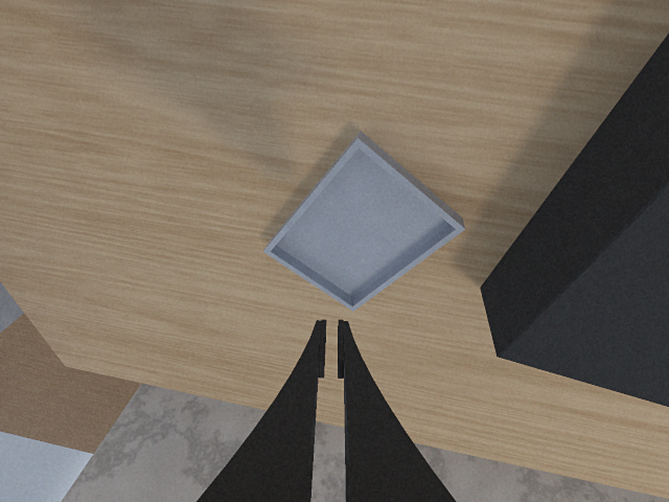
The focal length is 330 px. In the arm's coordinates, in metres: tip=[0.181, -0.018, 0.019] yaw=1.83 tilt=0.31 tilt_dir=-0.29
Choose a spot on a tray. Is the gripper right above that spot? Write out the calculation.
Tray: pixel (363, 226)
Spot straight below the gripper: (354, 228)
Error right in the picture ~ 0.006 m
Error up in the picture ~ 0.003 m
Picture right, in the arm's axes = (cos(yaw), sin(yaw)) = (cos(1.83), sin(1.83)) = (-0.256, 0.967)
Picture up, in the arm's axes = (-sin(yaw), cos(yaw)) = (-0.967, -0.256)
Move = error right * picture right + error up * picture up = 0.006 * (-0.256, 0.967) + 0.003 * (-0.967, -0.256) = (-0.004, 0.005) m
Target = tip + move = (0.181, -0.018) + (-0.004, 0.005) = (0.177, -0.013) m
Distance to move = sqrt((-0.004)**2 + 0.005**2) = 0.006 m
Lined up (within 0.02 m)? 0.006 < 0.02, so yes
